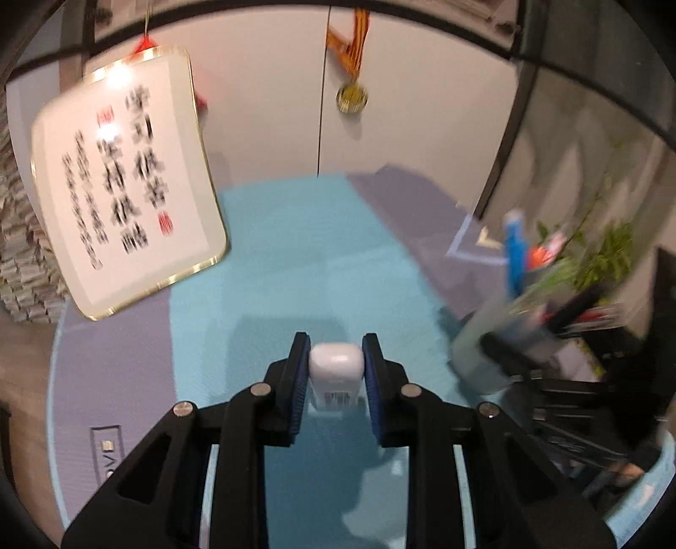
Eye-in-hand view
### Need depth of the teal mat at 295,253 from the camera. Report lengths in millimeters.
267mm

### In this picture, how far from the camera is the spot at pixel 380,175 in millimeters?
414mm

### In this image, which is closer: the spot at pixel 335,202 or the spot at pixel 170,119?
The spot at pixel 170,119

### Does the camera see the spot at pixel 342,199 from a shorter distance than the spot at pixel 157,248?
No

### How far away from the viewer does the spot at pixel 556,332 sit in millimeters?
102mm

### Please tell me the depth of the spot at pixel 142,353 as seen from the camera. Report lengths in millimeters.
170mm

